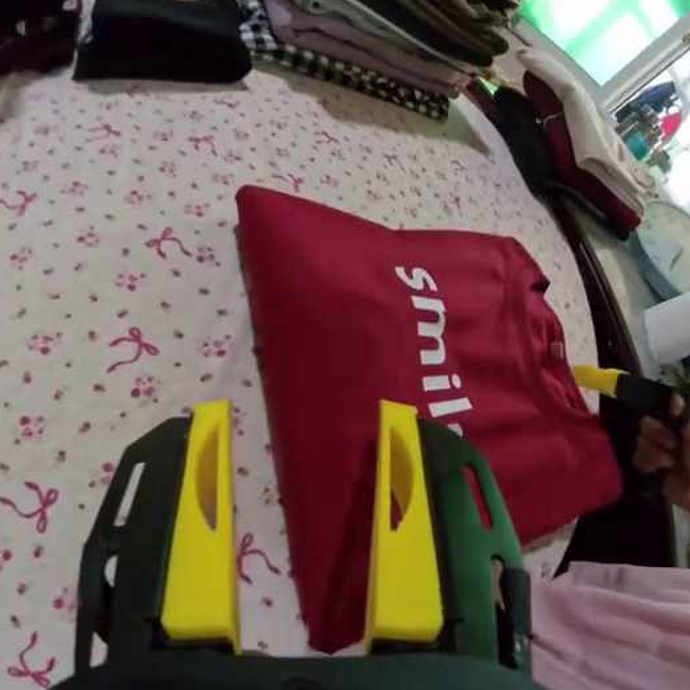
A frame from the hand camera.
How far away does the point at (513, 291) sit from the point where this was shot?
13.3 in
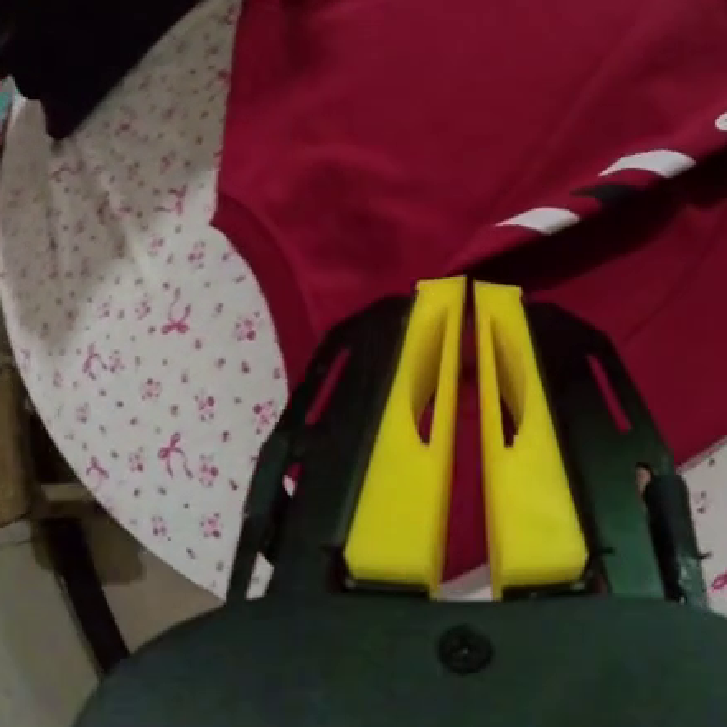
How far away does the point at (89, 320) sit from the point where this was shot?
14.1 in
